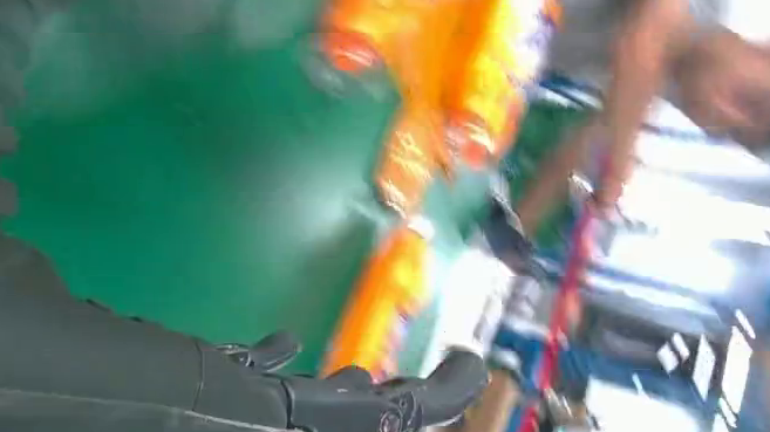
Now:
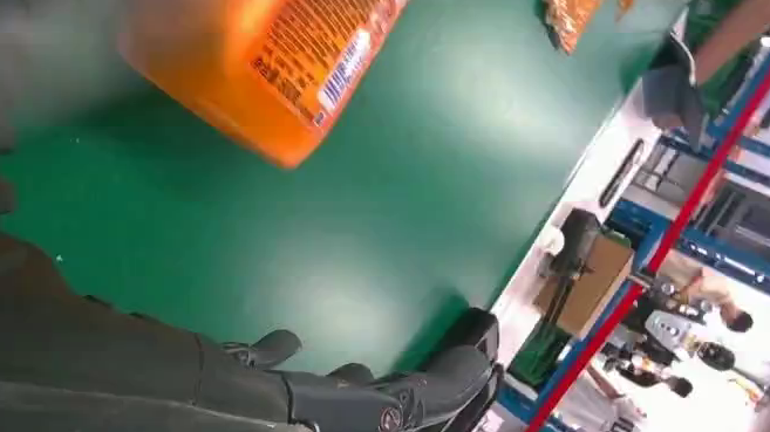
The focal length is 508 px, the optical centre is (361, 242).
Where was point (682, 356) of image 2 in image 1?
out of view
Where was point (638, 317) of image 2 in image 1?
out of view
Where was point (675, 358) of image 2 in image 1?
out of view
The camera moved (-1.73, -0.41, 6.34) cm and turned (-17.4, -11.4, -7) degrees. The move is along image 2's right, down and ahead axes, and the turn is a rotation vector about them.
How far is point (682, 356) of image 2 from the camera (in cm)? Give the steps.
Same point in image 1: out of view, so can't triangulate
Depth ~ 342.8 cm
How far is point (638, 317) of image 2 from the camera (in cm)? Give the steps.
Same point in image 1: out of view, so can't triangulate
Depth ~ 356.9 cm
